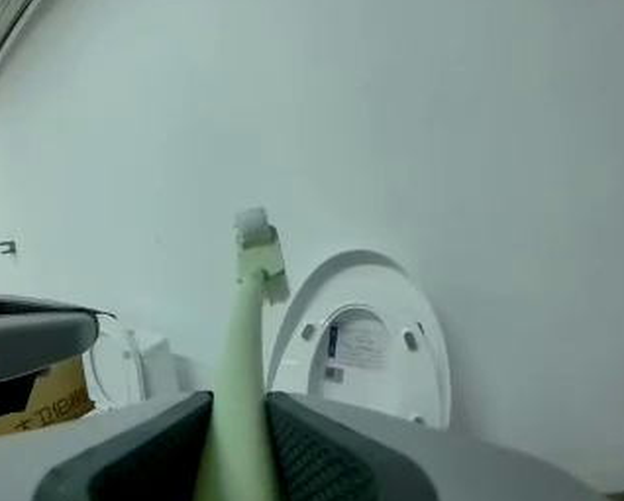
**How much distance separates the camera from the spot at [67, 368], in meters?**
0.923 m

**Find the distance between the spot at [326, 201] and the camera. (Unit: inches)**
30.4 in

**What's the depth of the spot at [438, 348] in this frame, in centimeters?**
61.7 cm

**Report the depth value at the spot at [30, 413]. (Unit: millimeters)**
732 mm

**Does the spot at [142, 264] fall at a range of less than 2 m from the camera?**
Yes

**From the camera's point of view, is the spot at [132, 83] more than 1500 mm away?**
No

